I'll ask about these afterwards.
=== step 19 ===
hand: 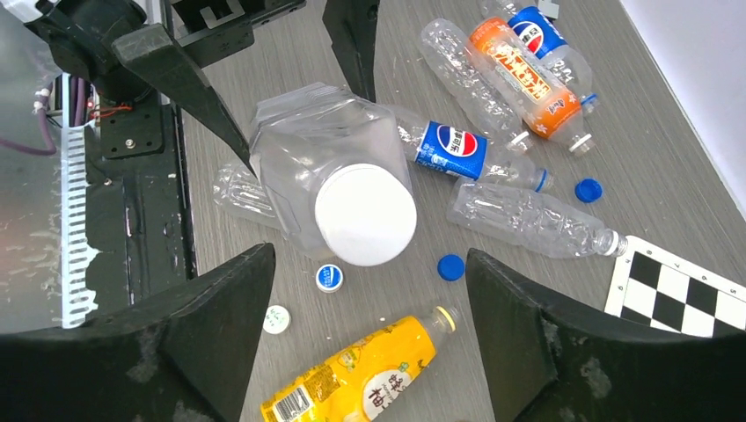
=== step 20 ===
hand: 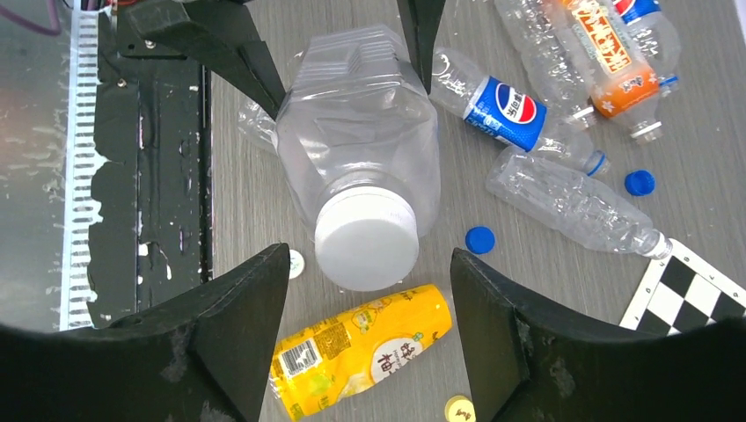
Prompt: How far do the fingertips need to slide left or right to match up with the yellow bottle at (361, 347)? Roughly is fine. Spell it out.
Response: one centimetre left

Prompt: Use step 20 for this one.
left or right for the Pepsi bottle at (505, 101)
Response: right

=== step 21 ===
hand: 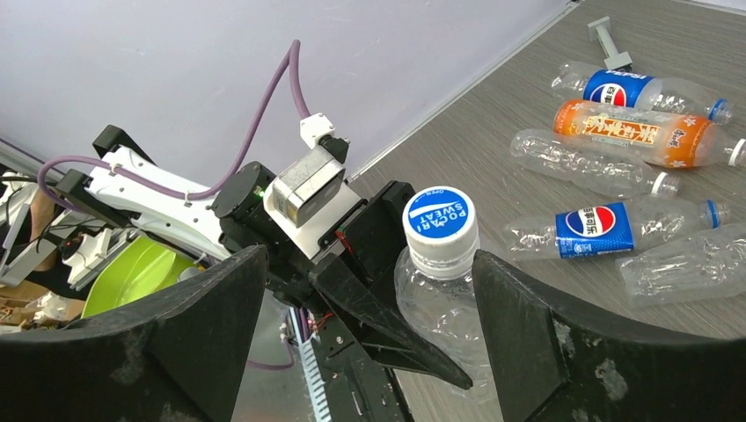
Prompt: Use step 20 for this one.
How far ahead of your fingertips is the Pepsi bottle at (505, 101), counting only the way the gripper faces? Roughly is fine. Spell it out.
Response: twenty-six centimetres

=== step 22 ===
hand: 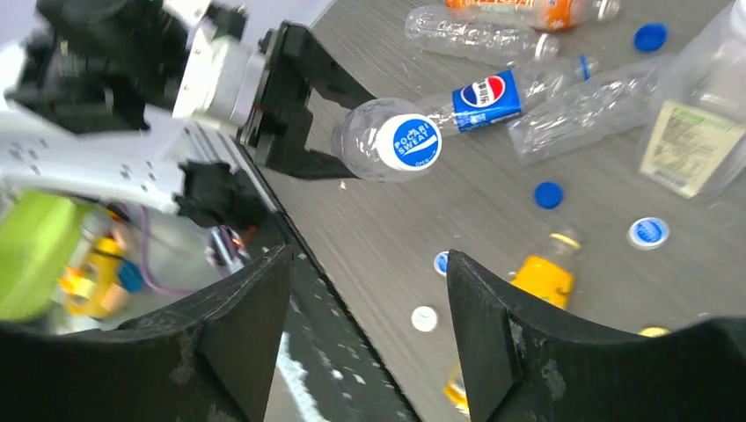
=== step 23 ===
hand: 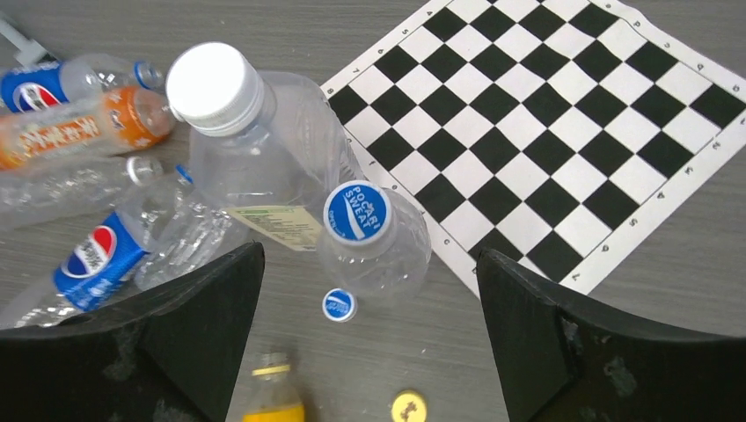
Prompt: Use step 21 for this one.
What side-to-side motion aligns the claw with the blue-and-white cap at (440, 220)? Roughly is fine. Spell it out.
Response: three centimetres right

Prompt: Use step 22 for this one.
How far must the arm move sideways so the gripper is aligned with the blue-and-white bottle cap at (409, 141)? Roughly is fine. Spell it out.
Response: two centimetres right

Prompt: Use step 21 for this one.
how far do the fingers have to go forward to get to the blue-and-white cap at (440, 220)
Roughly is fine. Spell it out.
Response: one centimetre

